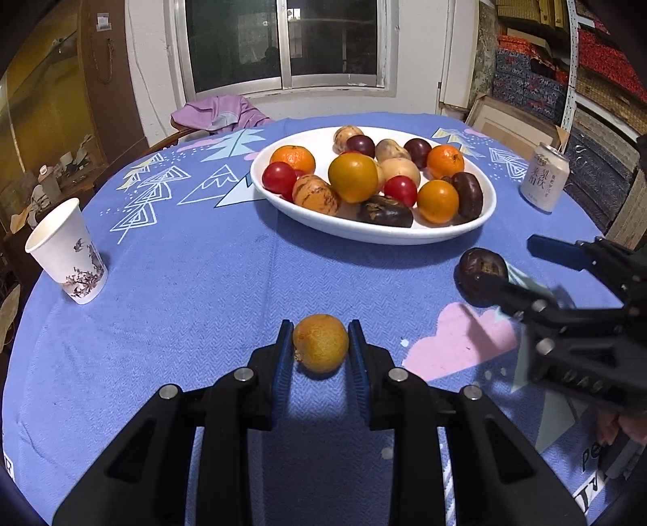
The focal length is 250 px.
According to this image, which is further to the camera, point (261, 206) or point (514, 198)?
point (514, 198)

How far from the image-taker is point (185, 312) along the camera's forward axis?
156mm

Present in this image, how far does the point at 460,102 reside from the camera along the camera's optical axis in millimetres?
1087

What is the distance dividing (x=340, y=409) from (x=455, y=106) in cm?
164.5

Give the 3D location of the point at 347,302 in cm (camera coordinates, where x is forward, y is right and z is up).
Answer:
(15.9, 1.8, -2.3)

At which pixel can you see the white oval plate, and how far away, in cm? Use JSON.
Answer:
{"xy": [364, 233], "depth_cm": 15.5}

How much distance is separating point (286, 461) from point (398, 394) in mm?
73

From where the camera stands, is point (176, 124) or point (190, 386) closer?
point (190, 386)

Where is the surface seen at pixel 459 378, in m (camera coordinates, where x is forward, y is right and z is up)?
(0.119, 0.082, -0.065)

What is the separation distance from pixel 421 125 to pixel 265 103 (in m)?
0.958

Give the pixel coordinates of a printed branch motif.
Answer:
(85,282)

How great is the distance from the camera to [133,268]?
189 mm

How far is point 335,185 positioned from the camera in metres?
0.173

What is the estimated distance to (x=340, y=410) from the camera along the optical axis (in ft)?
0.371

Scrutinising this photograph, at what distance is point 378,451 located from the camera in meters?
0.096

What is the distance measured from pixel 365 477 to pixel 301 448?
0.036m

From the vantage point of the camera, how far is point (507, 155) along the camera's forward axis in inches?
14.01

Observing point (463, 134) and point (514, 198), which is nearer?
point (514, 198)

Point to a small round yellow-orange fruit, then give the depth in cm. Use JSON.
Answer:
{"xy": [320, 343], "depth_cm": 10.8}

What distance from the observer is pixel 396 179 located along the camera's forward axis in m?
0.201
